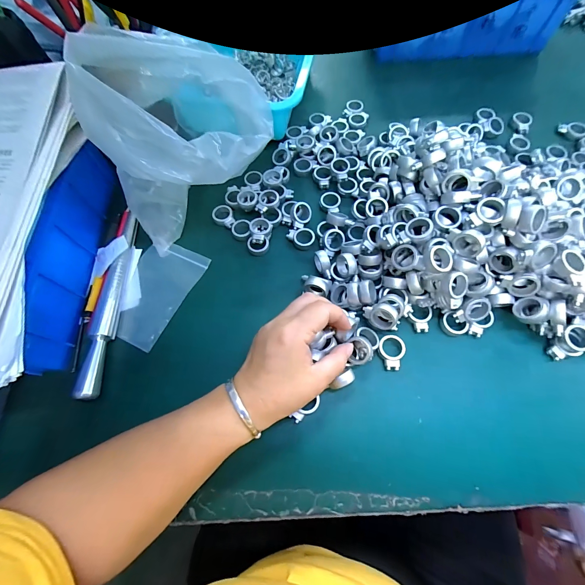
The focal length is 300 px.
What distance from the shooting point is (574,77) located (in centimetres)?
46.6

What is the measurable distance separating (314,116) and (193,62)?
206 millimetres

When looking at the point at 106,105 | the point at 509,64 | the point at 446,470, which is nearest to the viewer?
the point at 106,105

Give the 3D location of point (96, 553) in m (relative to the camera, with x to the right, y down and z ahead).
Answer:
(-0.127, 0.169, 0.192)

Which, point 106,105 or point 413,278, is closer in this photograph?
point 106,105

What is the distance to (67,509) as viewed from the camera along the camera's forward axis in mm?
200

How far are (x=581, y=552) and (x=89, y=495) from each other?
465mm

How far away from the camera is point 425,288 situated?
0.306 metres

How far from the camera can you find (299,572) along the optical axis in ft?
0.767

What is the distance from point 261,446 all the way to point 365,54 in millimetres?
609

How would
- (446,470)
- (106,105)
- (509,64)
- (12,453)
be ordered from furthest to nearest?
(509,64) → (12,453) → (446,470) → (106,105)

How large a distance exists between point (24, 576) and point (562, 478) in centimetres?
38.8

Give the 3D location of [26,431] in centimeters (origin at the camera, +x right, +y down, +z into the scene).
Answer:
(-27.6, 14.4, 30.7)

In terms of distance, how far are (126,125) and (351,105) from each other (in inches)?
13.08

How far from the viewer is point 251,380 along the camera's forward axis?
23.9 cm

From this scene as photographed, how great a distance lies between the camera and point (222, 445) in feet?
0.746

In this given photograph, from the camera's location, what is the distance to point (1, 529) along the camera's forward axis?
0.167m

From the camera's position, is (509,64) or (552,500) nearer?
(552,500)

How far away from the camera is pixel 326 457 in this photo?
10.55 inches

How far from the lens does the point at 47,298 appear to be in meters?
0.281

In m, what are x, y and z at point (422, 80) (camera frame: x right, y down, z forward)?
(0.209, -0.342, 0.476)

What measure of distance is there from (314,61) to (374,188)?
11.71 inches
